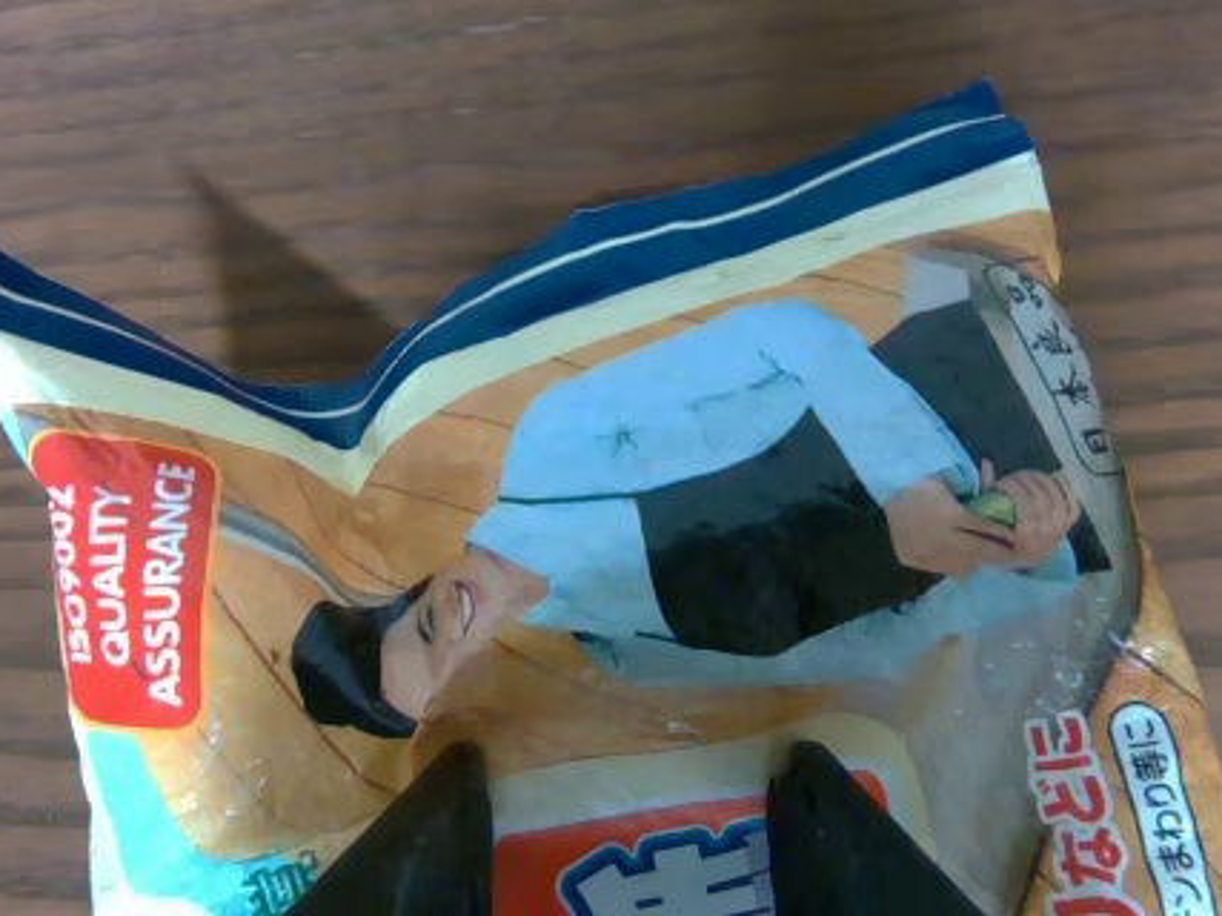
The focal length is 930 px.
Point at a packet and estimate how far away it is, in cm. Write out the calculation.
Location: (693, 516)
Opposite edges: (73, 706), (1134, 529)
Size in pixels = sqrt((1134 - 73)^2 + (706 - 529)^2) = 1076 px
True size ≈ 10.7 cm
Distance from the camera = focal length * true size / size in pixels = 930 * 10.7 / 1076 = 9.2 cm
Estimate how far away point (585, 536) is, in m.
0.093
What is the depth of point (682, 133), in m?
0.122
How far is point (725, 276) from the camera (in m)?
0.096
